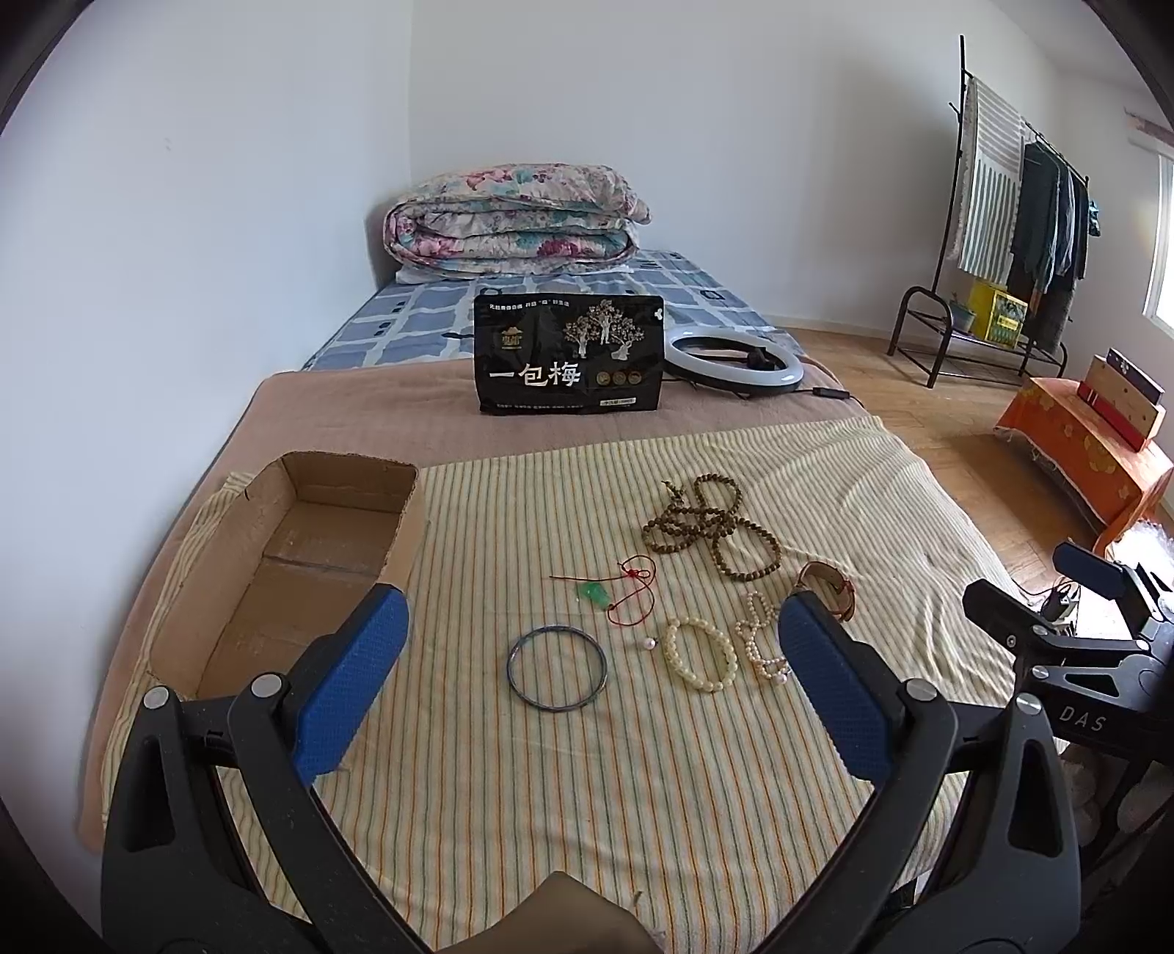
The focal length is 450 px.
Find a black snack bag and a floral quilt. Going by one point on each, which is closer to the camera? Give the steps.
Black snack bag: at (548, 352), depth ≈ 54.1 cm
Floral quilt: at (552, 216), depth ≈ 110.9 cm
Compare the depths: 54.1 < 110.9
Closer: black snack bag
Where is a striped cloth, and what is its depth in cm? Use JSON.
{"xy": [698, 809], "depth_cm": 21.5}
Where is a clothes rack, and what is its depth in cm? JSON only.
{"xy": [939, 323], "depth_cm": 151.2}
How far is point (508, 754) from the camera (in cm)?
24.6
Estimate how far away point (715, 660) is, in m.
0.308
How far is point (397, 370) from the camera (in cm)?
65.6
